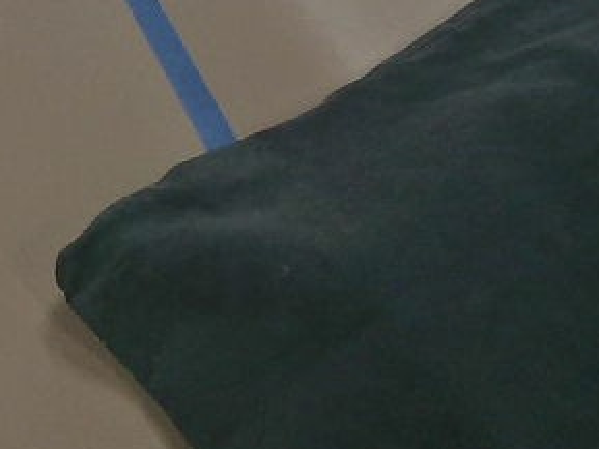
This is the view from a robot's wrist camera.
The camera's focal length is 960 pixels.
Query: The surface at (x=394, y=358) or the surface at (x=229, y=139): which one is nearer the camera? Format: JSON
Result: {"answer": "surface at (x=394, y=358)"}
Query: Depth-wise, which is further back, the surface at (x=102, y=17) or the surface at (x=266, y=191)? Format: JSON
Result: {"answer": "surface at (x=102, y=17)"}
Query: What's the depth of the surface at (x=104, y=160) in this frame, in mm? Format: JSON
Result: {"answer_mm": 299}
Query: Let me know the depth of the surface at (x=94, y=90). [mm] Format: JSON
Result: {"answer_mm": 311}
